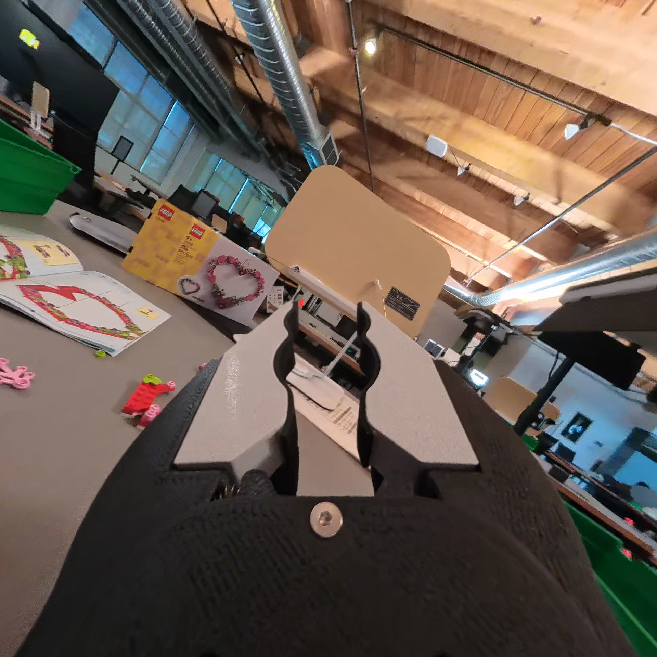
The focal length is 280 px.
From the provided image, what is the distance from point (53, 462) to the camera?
6.22 inches

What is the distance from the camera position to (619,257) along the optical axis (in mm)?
2504

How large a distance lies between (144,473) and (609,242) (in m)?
5.158

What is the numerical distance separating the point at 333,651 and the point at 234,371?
0.068 meters

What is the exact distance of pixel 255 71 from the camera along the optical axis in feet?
15.836

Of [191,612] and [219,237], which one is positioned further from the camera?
[219,237]

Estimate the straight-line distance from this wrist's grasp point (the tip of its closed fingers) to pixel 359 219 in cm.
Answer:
43.5

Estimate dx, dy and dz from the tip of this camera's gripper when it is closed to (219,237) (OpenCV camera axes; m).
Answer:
(-0.202, -0.155, 0.361)

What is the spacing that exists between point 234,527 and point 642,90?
3008mm

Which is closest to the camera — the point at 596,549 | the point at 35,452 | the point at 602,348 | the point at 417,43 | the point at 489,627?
the point at 489,627

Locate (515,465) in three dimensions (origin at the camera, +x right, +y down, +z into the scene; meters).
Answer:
(0.042, 0.031, 0.063)

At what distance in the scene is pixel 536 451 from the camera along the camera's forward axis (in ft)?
7.278

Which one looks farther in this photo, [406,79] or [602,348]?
[406,79]

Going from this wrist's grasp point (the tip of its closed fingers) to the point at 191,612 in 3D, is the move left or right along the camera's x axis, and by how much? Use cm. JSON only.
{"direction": "left", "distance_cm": 2.0}

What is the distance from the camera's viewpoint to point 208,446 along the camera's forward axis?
0.220 feet

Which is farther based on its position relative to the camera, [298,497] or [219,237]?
[219,237]

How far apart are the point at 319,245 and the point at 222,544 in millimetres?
504

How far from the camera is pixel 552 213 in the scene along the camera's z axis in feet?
11.937

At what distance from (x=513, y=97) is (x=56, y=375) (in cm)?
382.7

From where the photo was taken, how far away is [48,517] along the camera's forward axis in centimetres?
13.5

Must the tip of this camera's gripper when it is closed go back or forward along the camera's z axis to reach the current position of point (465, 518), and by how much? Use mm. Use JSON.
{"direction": "back", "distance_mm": 103}

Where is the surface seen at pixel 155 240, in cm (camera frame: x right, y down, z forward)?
(-29.9, -15.2, 47.7)

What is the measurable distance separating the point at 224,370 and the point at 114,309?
13.22 inches

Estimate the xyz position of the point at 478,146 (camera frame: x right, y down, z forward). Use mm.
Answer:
(1656, -2015, 3049)

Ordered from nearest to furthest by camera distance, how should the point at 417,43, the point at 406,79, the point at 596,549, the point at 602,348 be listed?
the point at 596,549 → the point at 602,348 → the point at 417,43 → the point at 406,79

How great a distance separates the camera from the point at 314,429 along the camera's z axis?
1.230 feet

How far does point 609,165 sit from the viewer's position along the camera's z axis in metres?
2.659
